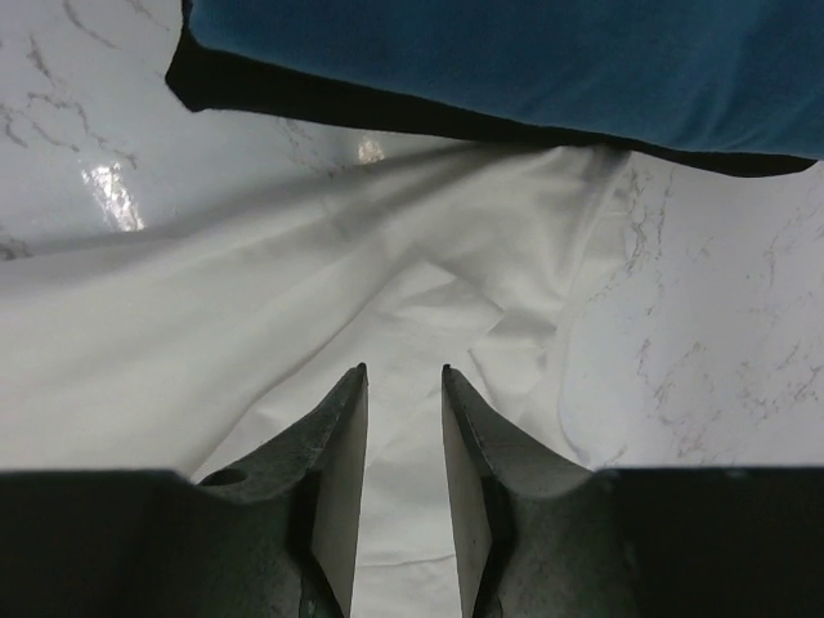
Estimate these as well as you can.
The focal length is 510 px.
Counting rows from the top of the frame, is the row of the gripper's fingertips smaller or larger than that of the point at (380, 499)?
smaller
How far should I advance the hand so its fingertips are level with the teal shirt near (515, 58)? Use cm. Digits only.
2.8
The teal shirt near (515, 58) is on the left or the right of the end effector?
right
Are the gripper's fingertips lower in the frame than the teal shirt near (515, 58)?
yes
